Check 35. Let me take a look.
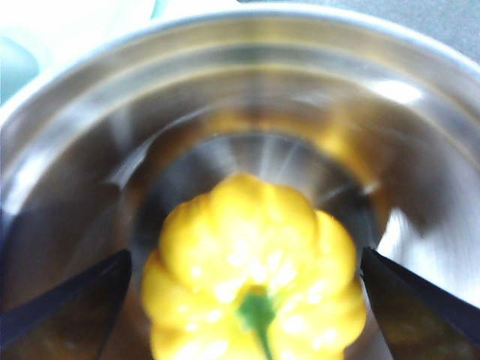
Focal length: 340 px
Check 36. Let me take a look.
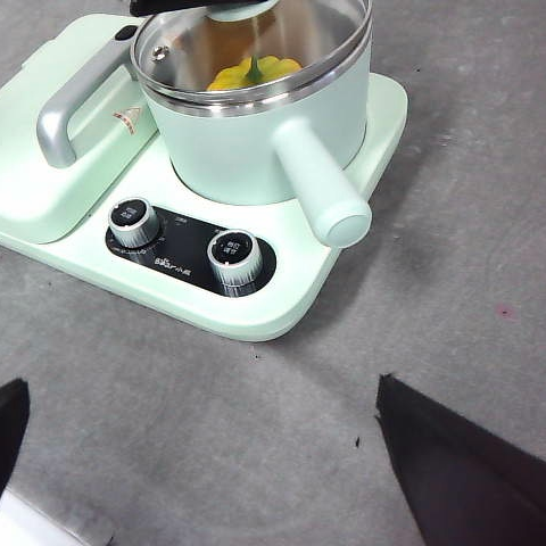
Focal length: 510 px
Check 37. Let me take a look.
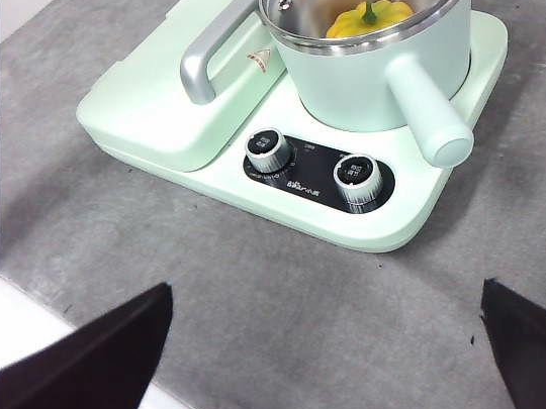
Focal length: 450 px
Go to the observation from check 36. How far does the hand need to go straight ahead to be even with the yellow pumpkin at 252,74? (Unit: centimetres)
27.5 centimetres
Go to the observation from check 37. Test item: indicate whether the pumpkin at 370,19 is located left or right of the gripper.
Right
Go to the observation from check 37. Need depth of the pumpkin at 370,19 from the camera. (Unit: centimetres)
36.6 centimetres
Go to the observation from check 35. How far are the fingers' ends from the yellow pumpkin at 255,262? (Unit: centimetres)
2.5 centimetres
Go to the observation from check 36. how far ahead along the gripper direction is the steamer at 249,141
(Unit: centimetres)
22.3 centimetres
